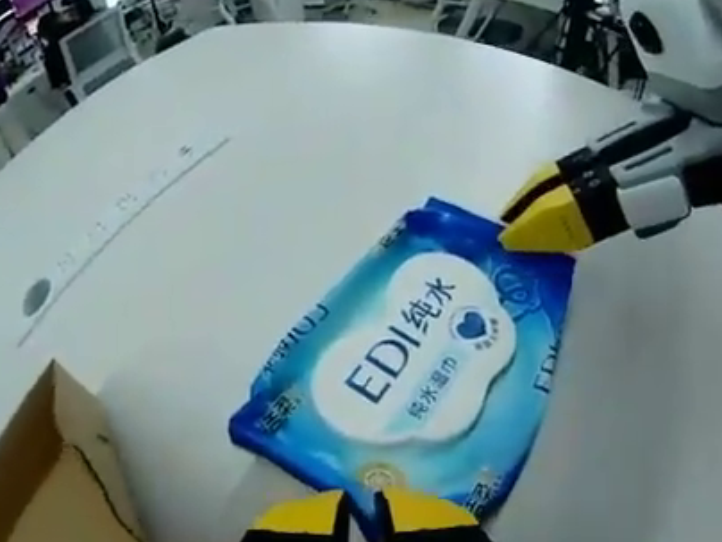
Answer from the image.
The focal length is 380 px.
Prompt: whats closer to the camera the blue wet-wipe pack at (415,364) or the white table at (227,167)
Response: the blue wet-wipe pack

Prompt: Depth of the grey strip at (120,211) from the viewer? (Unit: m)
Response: ~0.315 m

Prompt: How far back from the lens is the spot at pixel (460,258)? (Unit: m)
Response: ~0.204 m

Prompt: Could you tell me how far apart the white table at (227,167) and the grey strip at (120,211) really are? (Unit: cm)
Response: ~11.6 cm

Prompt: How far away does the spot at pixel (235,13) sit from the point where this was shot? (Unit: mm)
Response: ~2548 mm

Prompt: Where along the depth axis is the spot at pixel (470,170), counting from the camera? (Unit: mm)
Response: ~304 mm

